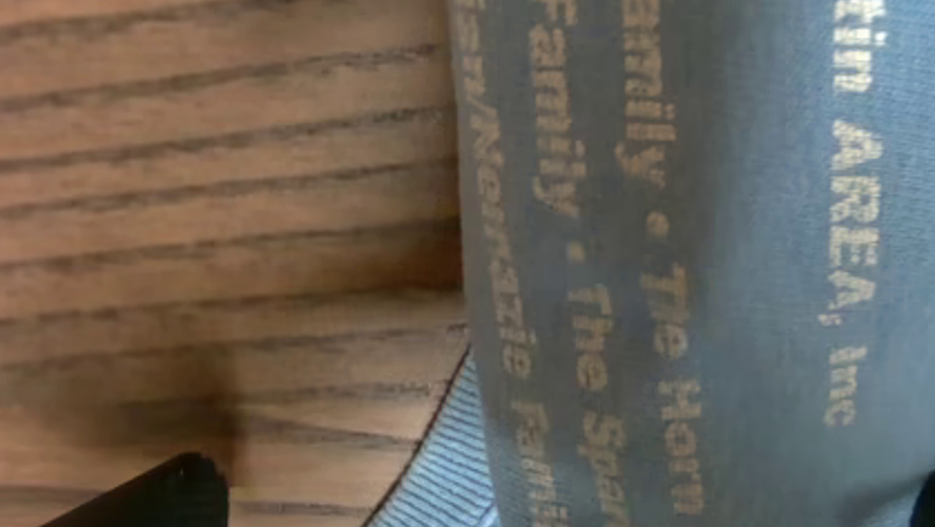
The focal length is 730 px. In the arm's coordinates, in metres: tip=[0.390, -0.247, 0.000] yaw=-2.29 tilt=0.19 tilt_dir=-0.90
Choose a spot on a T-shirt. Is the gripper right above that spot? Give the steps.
T-shirt: pixel (871, 70)
Where the gripper would land: (566, 497)
Gap right in the picture ~ 0.031 m
Gap up in the picture ~ 0.055 m
Picture right, in the arm's axes = (cos(yaw), sin(yaw)) = (cos(-2.29), sin(-2.29)) = (-0.659, -0.752)
Picture up, in the arm's axes = (-sin(yaw), cos(yaw)) = (0.752, -0.659)
Move = gap right * picture right + gap up * picture up = 0.031 * (-0.659, -0.752) + 0.055 * (0.752, -0.659) = (0.021, -0.060) m
Target = tip + move = (0.390, -0.247) + (0.021, -0.060) = (0.411, -0.307) m
Length of the move = sqrt(0.021**2 + (-0.060)**2) = 0.064 m
Lined up (within 0.02 m)? 0.064 >= 0.02, so no
